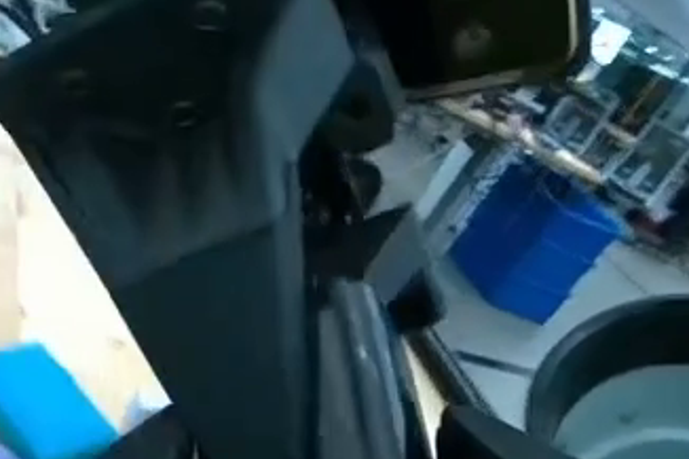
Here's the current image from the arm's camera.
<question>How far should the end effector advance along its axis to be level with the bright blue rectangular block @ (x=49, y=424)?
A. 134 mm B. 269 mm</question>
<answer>A. 134 mm</answer>
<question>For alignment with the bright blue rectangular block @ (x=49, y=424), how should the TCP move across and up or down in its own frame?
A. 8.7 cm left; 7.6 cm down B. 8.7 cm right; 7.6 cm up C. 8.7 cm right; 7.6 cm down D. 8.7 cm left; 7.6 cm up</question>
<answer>A. 8.7 cm left; 7.6 cm down</answer>
